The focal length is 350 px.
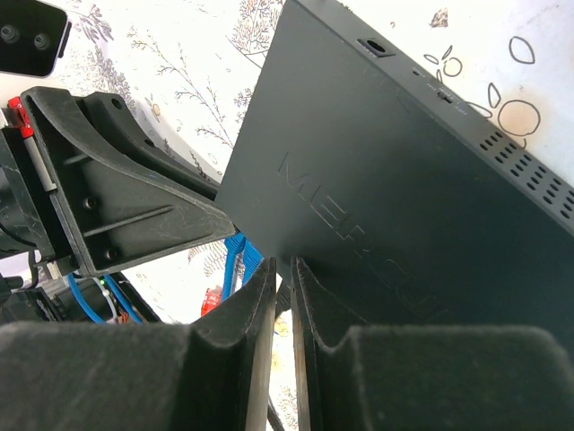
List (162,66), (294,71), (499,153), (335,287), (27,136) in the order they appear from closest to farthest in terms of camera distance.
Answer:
(499,153) → (294,71) → (335,287) → (27,136) → (162,66)

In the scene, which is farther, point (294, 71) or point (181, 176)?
point (181, 176)

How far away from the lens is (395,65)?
10.2cm

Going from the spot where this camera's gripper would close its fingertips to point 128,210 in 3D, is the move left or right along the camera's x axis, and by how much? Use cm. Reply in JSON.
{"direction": "left", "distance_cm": 8.3}

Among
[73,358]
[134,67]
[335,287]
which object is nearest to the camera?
[73,358]

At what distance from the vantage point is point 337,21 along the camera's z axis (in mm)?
106

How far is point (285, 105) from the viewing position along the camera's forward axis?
0.122 m

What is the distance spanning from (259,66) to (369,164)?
3.16 inches

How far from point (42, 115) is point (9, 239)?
0.084 m

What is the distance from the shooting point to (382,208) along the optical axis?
110mm

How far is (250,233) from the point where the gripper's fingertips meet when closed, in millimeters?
25

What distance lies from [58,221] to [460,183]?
0.195 m

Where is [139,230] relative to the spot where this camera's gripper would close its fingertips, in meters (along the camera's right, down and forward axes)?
(-0.079, -0.013, 0.041)

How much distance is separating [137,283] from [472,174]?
37.6 cm

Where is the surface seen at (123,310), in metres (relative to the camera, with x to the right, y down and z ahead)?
(-0.207, 0.115, 0.443)

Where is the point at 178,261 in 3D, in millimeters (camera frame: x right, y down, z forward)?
(-91, 35, 294)

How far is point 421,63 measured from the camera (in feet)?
0.368

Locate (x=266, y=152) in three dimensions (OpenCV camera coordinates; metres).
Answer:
(-0.008, -0.026, 0.137)

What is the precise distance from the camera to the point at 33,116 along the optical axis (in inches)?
6.72

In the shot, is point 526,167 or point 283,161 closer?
point 526,167

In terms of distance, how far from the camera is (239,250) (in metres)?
0.219

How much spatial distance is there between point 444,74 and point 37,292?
1.499 feet

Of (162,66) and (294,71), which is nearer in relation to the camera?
(294,71)

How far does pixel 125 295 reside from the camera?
0.426m

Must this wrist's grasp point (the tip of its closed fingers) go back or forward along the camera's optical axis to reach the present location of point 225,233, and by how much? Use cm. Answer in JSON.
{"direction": "forward", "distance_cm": 3.2}

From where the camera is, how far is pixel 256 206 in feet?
0.505
